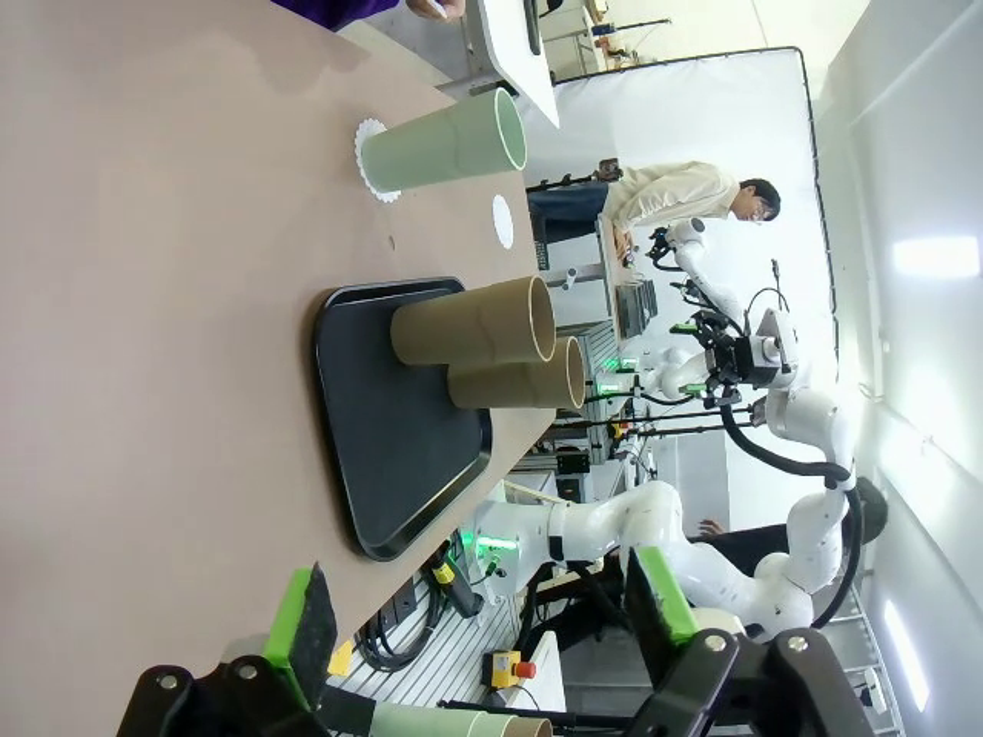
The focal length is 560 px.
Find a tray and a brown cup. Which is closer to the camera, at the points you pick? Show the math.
Tray: at (407, 452), depth ≈ 59.0 cm
Brown cup: at (496, 323), depth ≈ 52.0 cm
Compare the depths: 52.0 < 59.0
Answer: brown cup
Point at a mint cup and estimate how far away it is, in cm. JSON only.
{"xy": [476, 137], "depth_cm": 49.7}
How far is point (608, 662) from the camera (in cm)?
358.2
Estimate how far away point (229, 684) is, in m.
0.087
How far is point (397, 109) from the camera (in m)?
0.628
